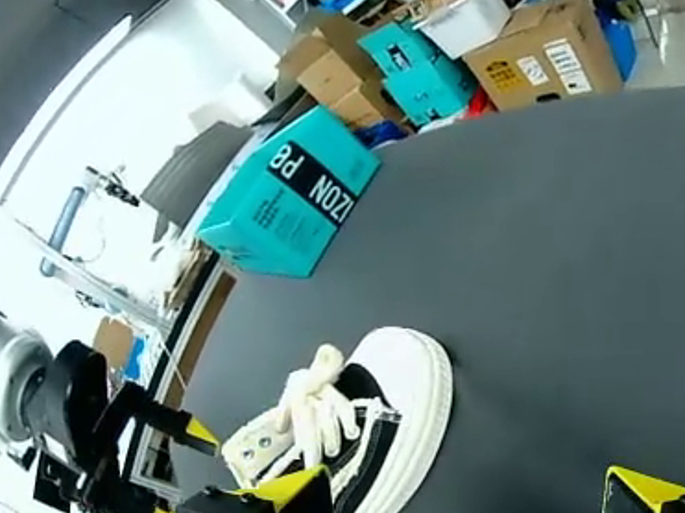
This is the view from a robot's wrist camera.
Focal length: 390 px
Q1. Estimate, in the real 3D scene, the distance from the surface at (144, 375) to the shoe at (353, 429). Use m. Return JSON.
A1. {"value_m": 1.508}

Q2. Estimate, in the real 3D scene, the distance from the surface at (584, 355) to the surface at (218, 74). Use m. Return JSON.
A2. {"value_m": 3.792}

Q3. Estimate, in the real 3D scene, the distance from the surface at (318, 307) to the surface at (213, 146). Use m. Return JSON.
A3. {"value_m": 3.018}

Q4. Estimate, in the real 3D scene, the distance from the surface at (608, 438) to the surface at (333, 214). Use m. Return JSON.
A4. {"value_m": 0.485}

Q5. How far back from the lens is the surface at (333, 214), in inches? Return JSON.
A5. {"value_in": 23.2}

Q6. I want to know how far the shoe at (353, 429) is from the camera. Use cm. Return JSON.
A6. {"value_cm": 23.5}

